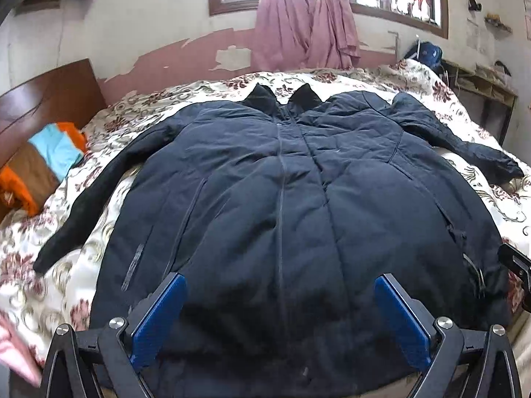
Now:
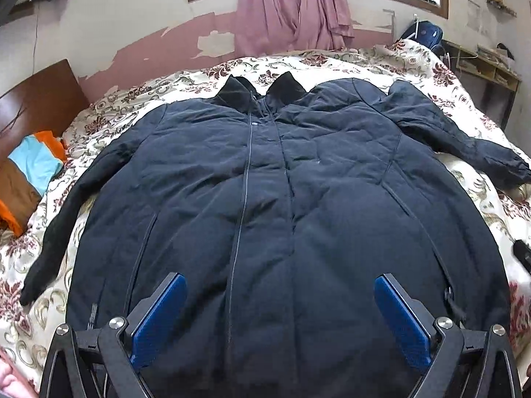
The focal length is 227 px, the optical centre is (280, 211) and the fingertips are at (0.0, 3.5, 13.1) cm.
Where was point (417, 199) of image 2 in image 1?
[418, 171]
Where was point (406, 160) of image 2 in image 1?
[408, 148]
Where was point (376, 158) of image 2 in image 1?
[384, 147]
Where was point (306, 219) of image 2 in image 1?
[334, 183]
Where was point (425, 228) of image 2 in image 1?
[427, 187]
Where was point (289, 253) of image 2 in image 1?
[324, 202]
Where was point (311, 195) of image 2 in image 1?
[337, 167]
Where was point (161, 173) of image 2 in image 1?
[207, 149]
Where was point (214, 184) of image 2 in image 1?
[255, 160]
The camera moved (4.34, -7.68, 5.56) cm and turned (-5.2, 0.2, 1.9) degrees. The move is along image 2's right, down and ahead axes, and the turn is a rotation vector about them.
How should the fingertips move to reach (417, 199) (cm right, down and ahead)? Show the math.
In image 1: (418, 171)
Lens distortion: too large to triangulate
Depth ≈ 22.6 cm
Right of the camera ≈ 15.8 cm
Down from the camera ≈ -1.4 cm
Offset = (right, down, depth) − fingertips = (15.8, -1.4, 22.6) − (0.0, 3.5, 13.1) = (15.8, -4.9, 9.5) cm
Between the fingers? no
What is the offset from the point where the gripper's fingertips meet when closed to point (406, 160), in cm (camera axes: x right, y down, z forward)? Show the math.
In image 1: (408, 148)
Lens distortion: too large to triangulate
Depth ≈ 27.3 cm
Right of the camera ≈ 17.4 cm
Down from the camera ≈ -7.0 cm
Offset = (right, down, depth) − fingertips = (17.4, -7.0, 27.3) − (0.0, 3.5, 13.1) = (17.4, -10.5, 14.2) cm
Between the fingers? no
